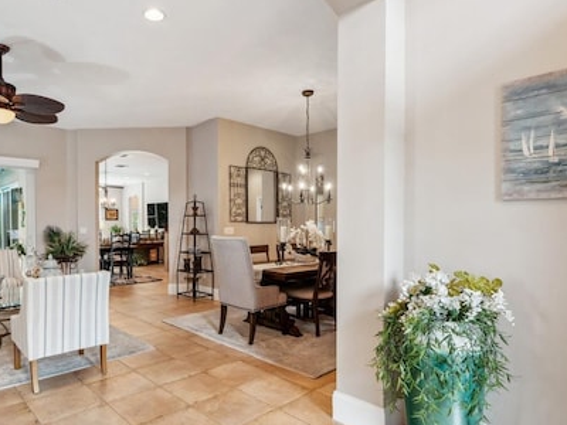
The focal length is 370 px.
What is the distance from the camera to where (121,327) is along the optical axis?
4.30 m

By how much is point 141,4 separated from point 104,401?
9.99 feet

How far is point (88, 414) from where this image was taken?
233 cm

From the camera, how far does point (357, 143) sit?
7.83 feet

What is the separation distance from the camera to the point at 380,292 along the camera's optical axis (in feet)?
7.50

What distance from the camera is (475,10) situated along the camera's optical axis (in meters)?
2.21

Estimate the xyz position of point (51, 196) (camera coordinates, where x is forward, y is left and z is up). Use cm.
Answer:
(615, 417, 29)

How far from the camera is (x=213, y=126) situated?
246 inches

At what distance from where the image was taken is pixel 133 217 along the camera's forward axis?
13.0m

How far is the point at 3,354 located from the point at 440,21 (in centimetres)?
448

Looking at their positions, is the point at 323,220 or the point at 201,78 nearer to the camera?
the point at 201,78

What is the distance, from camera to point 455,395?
6.19ft

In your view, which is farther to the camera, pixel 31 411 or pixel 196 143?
pixel 196 143

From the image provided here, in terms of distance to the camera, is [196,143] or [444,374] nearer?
[444,374]

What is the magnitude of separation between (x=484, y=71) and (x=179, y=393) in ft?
9.37

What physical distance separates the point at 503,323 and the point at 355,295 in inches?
29.7

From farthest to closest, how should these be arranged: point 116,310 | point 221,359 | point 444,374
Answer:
point 116,310 → point 221,359 → point 444,374

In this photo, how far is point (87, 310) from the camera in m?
2.86

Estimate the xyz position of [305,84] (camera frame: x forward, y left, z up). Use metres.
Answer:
(4.83, -0.24, 1.62)

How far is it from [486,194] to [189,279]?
5.29 metres

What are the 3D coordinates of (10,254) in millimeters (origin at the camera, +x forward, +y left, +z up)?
(4677, 3800, -583)

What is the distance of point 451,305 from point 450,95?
1.19 metres

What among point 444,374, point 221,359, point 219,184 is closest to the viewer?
point 444,374
